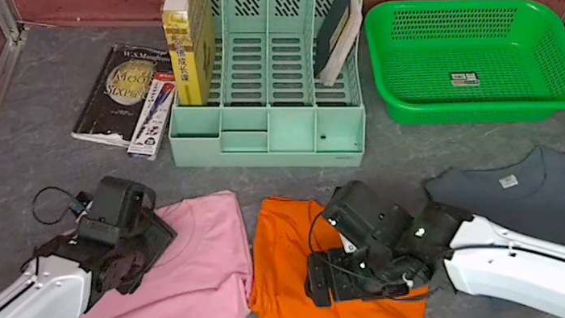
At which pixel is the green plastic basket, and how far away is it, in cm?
(434, 62), 117.1 cm
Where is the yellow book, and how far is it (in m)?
(192, 33), 0.910 m
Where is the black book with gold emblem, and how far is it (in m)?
(110, 110), 1.068 m
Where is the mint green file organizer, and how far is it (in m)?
(288, 36), 1.205 m
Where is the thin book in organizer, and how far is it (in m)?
(340, 34), 1.029 m
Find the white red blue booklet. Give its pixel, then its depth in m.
(154, 113), 1.048 m
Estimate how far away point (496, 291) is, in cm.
55.1
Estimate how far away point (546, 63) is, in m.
1.12
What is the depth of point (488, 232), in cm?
56.9
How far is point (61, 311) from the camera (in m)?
0.58
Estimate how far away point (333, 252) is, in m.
0.75
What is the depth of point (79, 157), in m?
1.03
